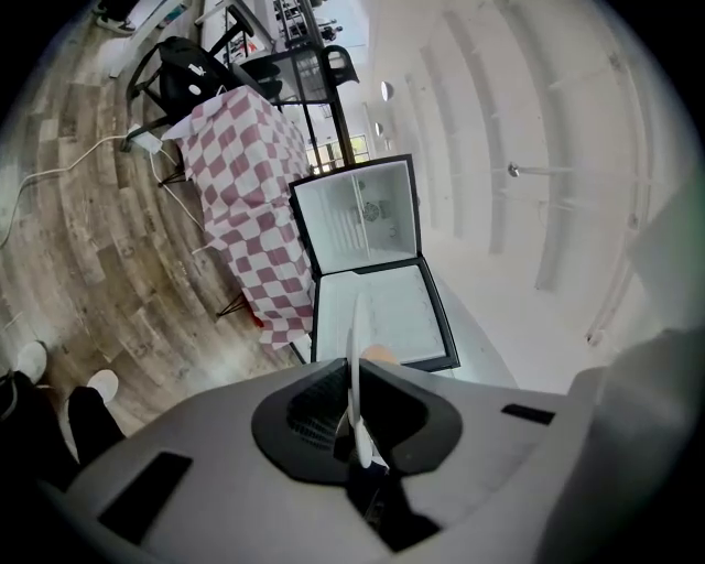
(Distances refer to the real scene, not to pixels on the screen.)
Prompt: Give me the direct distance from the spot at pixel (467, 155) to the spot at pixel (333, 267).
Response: 369.9 centimeters

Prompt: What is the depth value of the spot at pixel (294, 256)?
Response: 59.0 centimeters

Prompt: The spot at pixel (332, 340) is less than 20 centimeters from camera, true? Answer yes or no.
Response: no

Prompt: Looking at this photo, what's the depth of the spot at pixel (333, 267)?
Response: 74.1 centimeters

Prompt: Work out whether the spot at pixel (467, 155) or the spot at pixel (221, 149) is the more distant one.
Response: the spot at pixel (467, 155)

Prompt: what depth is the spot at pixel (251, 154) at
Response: 41.8 centimeters

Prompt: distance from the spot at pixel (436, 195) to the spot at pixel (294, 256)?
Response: 362.6 centimeters

